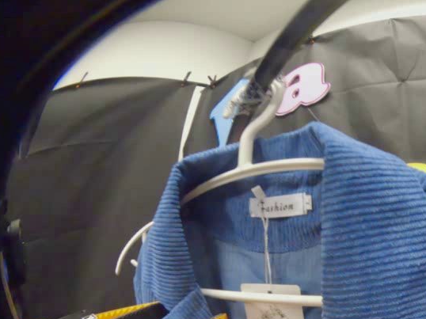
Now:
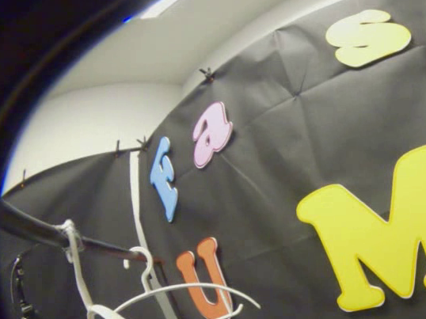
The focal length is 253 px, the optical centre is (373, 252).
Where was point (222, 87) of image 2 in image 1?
[323, 51]
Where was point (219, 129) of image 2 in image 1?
[313, 86]
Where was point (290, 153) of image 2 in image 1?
[384, 127]
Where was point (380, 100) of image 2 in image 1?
out of view
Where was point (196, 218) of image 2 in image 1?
hidden
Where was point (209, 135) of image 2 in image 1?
[299, 89]
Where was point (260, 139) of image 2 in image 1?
[356, 107]
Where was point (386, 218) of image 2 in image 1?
out of view
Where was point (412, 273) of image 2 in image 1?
out of view
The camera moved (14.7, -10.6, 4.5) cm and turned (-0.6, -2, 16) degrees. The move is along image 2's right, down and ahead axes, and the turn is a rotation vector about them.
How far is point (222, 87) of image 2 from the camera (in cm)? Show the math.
Same point in image 1: (323, 51)
Lens distortion: too large to triangulate
Depth ≈ 58.0 cm
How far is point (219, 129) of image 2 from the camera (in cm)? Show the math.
Same point in image 1: (313, 86)
Lens distortion: too large to triangulate
Depth ≈ 60.0 cm
